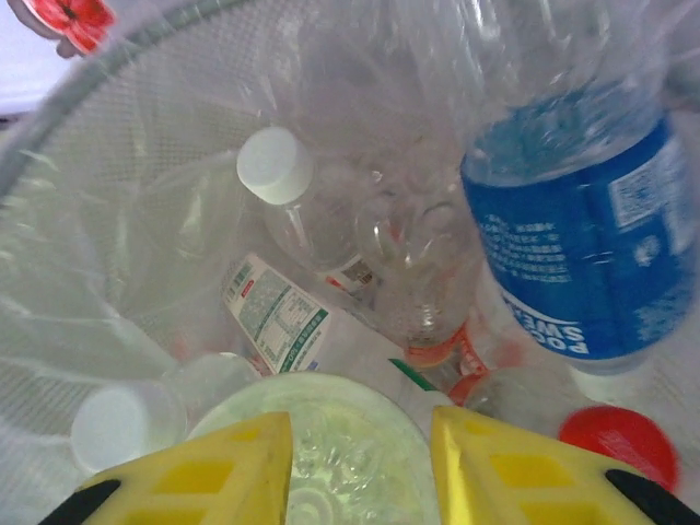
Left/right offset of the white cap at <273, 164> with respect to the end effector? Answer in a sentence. Lining my fingers up with the white cap at <273, 164> takes a sideways move of 3.7 centimetres to the left.
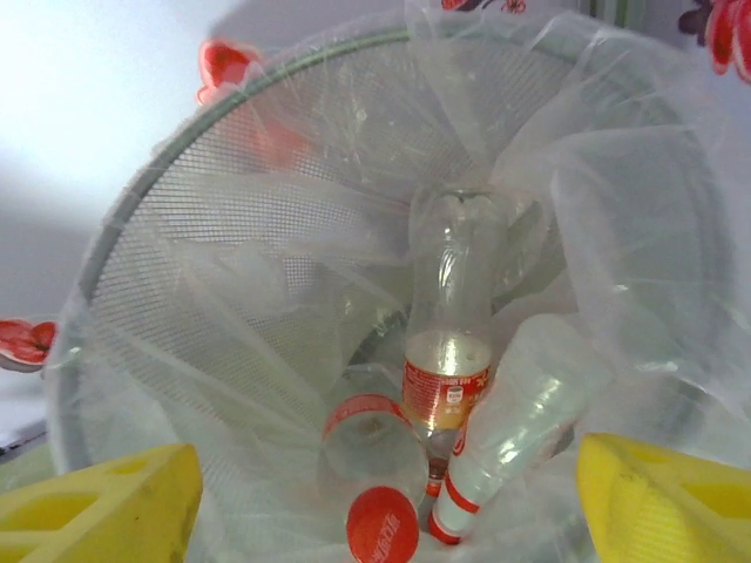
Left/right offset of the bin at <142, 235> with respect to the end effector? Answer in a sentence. Lining my fingers up with the bin at <142, 235> takes a sideways move of 12.6 centimetres to the left.
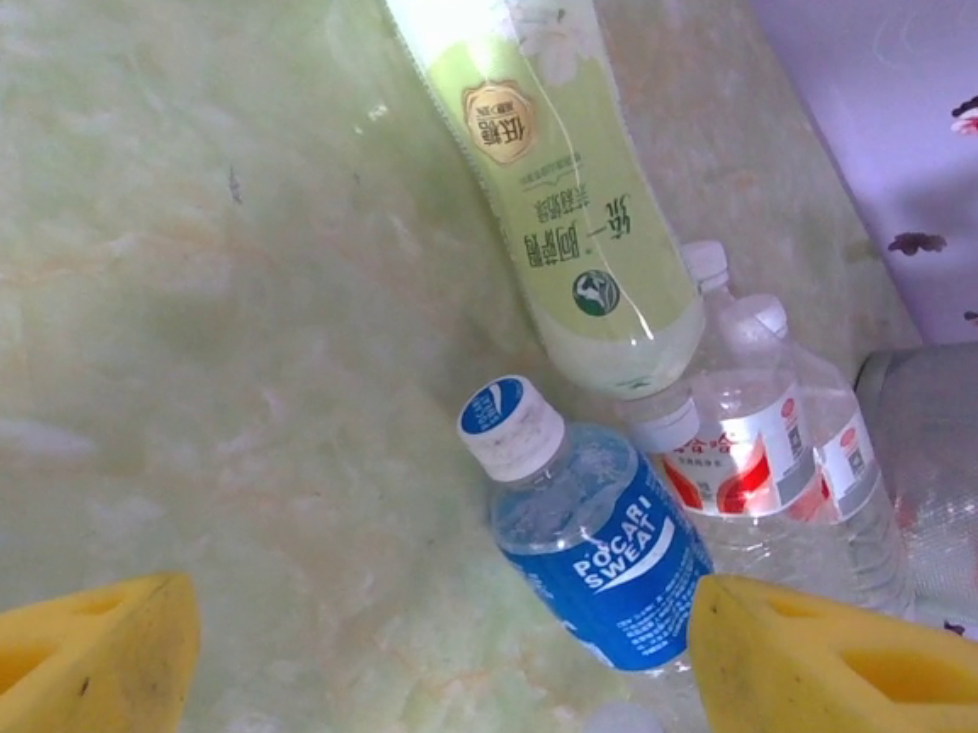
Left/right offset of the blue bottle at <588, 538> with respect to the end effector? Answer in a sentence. Lining my fingers up with the blue bottle at <588, 538> takes a sideways move of 4.6 centimetres to the right.
